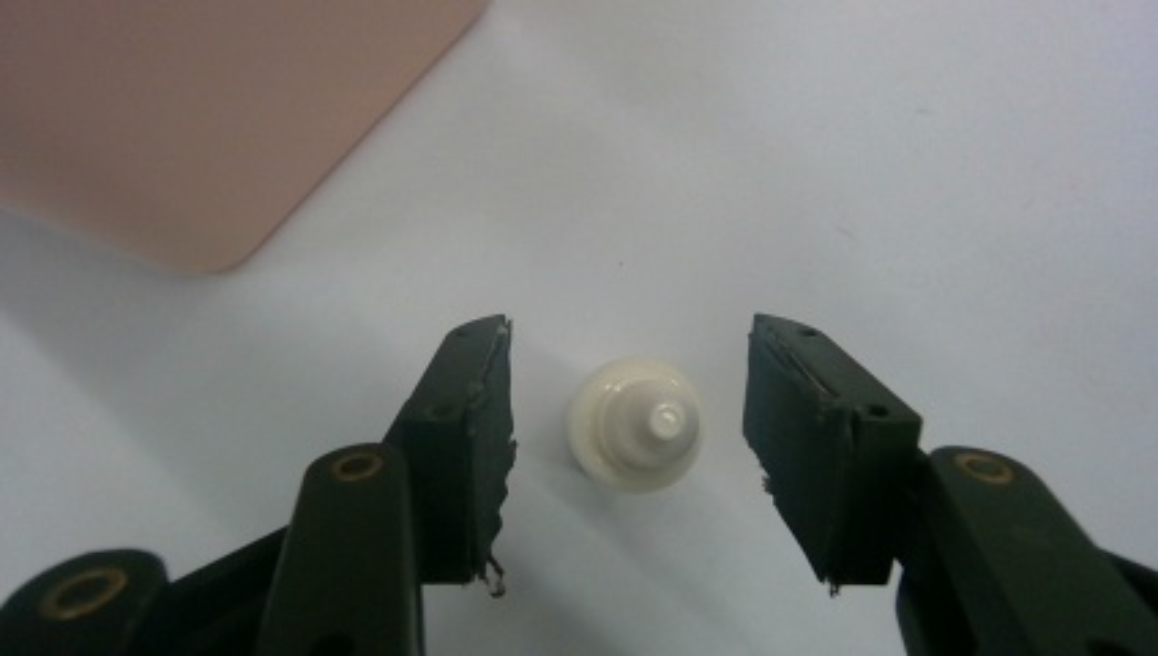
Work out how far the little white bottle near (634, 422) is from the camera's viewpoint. 18.1 cm
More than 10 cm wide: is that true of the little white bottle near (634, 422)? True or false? false
